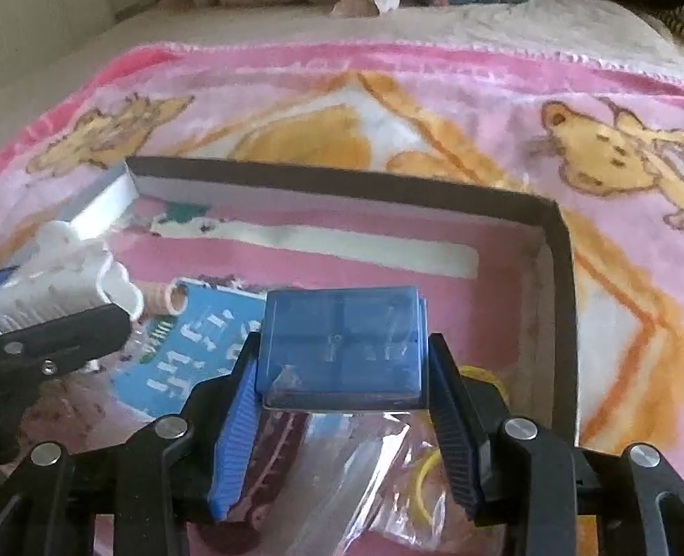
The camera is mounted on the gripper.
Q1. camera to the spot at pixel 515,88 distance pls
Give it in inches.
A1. About 16.0 inches from the camera.

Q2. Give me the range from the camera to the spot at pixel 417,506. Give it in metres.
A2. Depth: 0.128 metres.

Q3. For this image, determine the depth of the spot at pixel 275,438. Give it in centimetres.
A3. Somewhere near 15.6 centimetres.

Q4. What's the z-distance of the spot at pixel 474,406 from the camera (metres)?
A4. It's roughly 0.084 metres from the lens.

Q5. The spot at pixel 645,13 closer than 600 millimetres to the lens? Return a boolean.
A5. false

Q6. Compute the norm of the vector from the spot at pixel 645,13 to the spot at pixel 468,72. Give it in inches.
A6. I get 42.8 inches.

